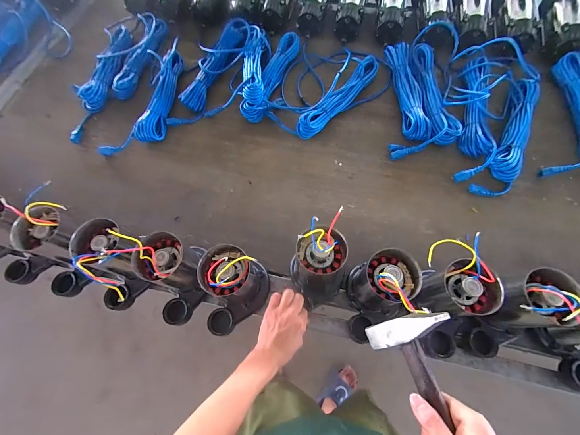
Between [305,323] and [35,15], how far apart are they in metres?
1.523

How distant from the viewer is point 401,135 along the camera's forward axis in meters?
0.757

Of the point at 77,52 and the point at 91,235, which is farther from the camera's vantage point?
the point at 77,52

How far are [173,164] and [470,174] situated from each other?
31.52 inches

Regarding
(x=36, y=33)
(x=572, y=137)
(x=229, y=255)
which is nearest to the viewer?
(x=229, y=255)

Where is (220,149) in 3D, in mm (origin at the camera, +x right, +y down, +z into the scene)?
(-205, -200, 783)

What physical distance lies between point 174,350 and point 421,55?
1.839 metres

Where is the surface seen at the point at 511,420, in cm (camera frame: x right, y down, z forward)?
(125.8, 115.6, 153.1)

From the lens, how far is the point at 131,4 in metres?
1.005

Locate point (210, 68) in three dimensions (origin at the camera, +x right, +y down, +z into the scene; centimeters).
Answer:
(-26.2, -49.0, 88.2)

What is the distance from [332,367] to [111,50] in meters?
1.566

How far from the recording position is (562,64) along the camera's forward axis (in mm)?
810

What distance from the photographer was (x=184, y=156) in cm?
78.2

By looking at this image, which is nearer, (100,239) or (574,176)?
(100,239)

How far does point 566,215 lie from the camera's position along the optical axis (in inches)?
26.25

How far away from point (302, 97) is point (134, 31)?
0.729 metres

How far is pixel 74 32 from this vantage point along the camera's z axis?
3.467ft

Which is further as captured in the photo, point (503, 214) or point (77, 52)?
point (77, 52)

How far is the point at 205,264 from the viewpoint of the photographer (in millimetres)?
496

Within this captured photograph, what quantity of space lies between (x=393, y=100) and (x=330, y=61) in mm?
260

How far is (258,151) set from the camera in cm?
76.1

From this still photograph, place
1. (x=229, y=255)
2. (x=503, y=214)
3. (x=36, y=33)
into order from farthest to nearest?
(x=36, y=33) → (x=503, y=214) → (x=229, y=255)

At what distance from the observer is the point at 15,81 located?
3.232 ft
